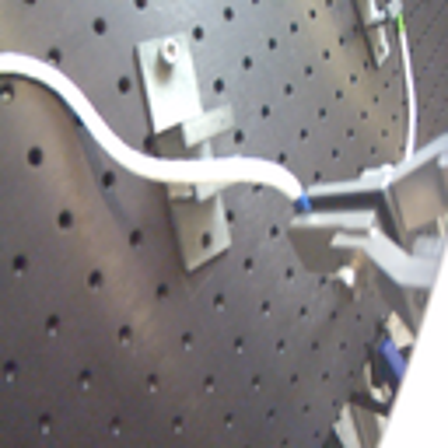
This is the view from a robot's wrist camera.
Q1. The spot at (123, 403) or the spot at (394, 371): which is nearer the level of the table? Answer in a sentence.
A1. The spot at (123, 403) is lower.

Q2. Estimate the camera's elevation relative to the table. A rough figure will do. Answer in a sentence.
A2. The camera is at 16 cm.

